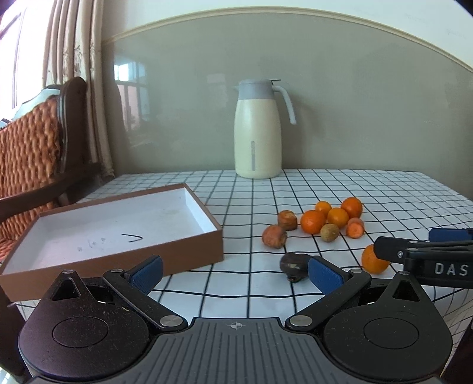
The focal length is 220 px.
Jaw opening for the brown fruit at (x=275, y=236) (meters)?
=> 0.033 m.
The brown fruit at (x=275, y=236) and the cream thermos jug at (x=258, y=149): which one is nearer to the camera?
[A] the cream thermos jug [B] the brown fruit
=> [B]
